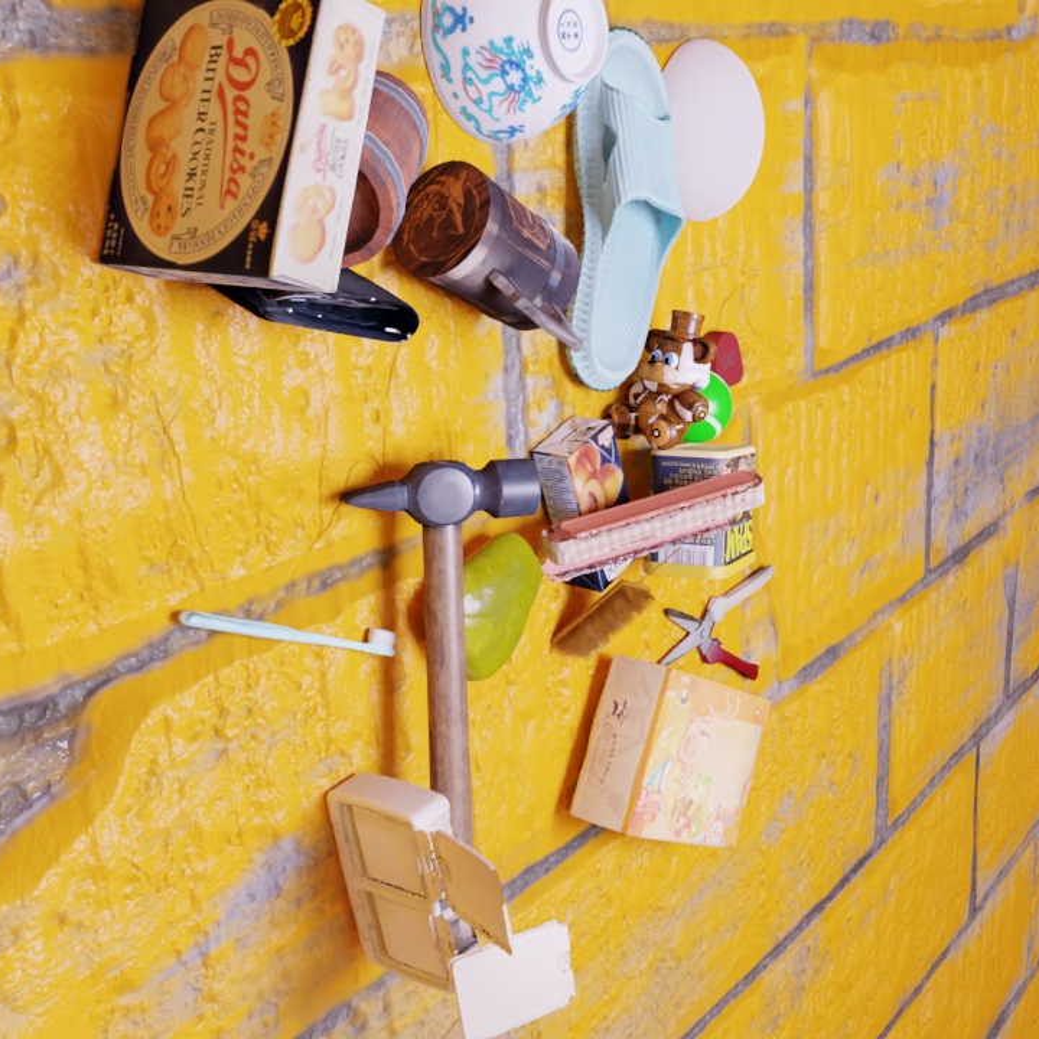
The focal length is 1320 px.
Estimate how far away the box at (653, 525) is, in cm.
102.1
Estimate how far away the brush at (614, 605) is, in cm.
107.2
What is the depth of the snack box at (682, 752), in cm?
118.3
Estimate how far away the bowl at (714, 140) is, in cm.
112.2
